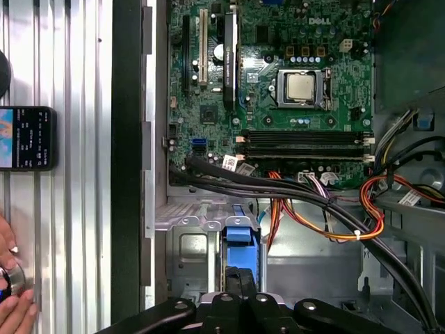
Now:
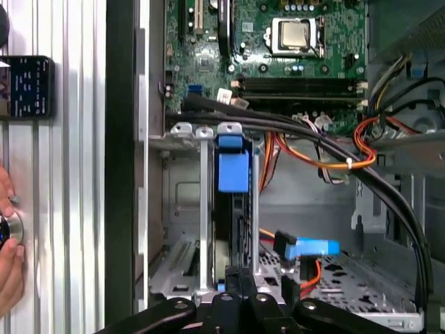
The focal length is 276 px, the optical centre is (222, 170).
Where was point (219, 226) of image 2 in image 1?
hidden
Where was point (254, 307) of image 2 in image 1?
on the gripper
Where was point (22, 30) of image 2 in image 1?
[24, 79]
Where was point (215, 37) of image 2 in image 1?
[220, 90]
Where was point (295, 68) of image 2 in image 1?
[300, 121]
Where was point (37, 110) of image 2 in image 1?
[39, 162]
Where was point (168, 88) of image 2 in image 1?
[172, 142]
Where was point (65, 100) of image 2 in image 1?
[67, 149]
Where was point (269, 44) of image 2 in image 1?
[274, 96]
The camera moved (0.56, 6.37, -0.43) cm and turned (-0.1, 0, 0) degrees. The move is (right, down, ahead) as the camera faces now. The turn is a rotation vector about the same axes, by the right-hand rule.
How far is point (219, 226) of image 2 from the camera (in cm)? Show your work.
Match in image 1: hidden, so can't triangulate
Depth ≈ 19.8 cm
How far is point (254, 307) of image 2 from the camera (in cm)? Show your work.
Match in image 1: it moves with the camera, so can't triangulate
Depth ≈ 10.3 cm
